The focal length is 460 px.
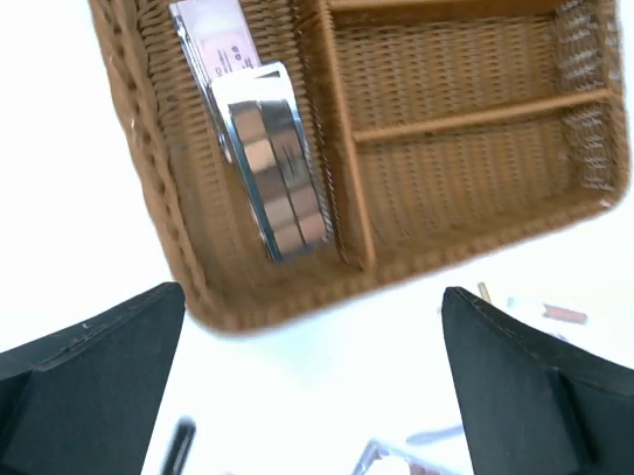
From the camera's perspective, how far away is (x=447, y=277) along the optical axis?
1.330 feet

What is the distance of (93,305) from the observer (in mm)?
302

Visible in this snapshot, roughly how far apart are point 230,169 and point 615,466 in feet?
0.95

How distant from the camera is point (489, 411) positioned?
105 millimetres

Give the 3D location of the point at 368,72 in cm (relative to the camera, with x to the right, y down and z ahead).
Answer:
(4.0, -12.8, 35.6)

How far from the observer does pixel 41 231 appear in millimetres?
288

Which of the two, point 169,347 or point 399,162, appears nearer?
point 169,347

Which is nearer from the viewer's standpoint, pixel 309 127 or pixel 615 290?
pixel 309 127

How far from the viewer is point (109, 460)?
3.99 inches

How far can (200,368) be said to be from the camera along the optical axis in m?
0.33

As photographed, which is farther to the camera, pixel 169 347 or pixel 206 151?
pixel 206 151

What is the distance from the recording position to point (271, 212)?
0.31 m

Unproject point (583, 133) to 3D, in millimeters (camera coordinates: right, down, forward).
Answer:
(249, -97, 418)

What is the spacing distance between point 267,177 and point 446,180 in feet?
0.55

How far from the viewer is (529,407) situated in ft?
0.28

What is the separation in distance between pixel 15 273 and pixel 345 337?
23.5cm

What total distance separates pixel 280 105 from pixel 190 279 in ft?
0.42
